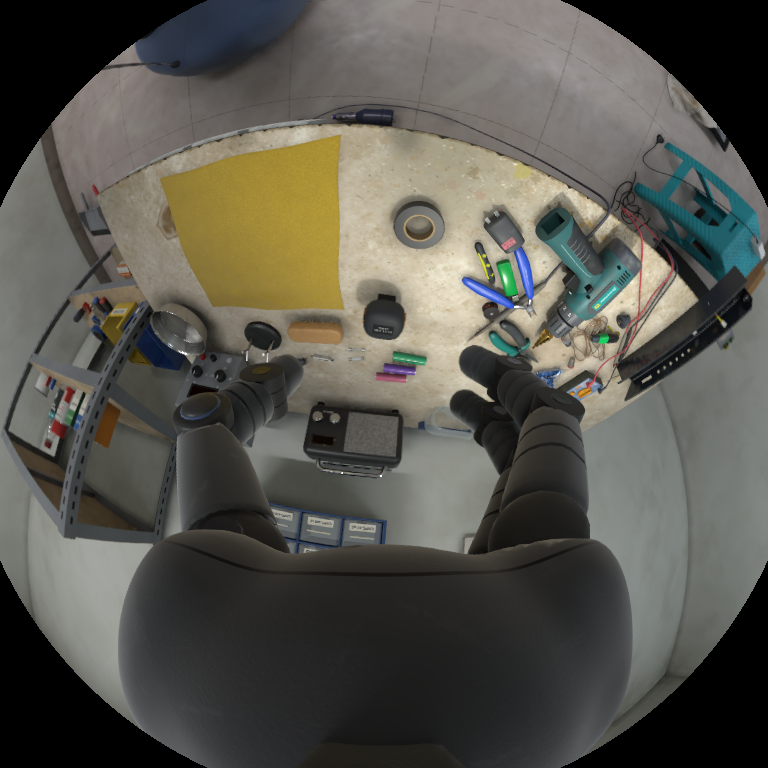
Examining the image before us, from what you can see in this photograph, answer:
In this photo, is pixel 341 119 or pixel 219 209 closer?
pixel 219 209

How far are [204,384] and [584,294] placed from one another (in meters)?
0.70

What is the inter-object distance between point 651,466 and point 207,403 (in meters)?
1.86

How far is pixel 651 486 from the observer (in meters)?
0.77

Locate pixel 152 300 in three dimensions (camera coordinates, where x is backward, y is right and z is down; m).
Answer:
(-0.362, -0.493, -0.178)

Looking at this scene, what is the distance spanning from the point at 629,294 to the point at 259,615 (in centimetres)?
52.5

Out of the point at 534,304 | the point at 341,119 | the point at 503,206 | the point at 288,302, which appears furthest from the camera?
the point at 341,119

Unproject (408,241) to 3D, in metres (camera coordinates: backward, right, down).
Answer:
(-0.264, 0.029, -0.166)

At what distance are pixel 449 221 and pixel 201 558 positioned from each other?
330 mm

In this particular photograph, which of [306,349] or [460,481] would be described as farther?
[460,481]

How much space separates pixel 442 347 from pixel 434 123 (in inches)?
28.56

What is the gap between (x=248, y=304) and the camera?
385 mm

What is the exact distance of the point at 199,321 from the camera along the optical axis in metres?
0.40

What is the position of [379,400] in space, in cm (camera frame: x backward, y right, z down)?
(-66.0, -1.2, 4.3)

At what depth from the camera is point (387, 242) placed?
28.5 centimetres

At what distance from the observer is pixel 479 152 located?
0.17m

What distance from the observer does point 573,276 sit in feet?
0.81

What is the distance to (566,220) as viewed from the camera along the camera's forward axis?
183mm

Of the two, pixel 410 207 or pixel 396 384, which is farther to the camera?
pixel 396 384

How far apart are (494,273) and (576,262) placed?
116mm

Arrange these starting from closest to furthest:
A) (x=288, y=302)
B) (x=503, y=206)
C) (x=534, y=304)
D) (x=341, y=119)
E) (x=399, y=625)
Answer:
(x=399, y=625), (x=503, y=206), (x=534, y=304), (x=288, y=302), (x=341, y=119)

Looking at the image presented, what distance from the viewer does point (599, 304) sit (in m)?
0.25

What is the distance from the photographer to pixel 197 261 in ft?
0.98
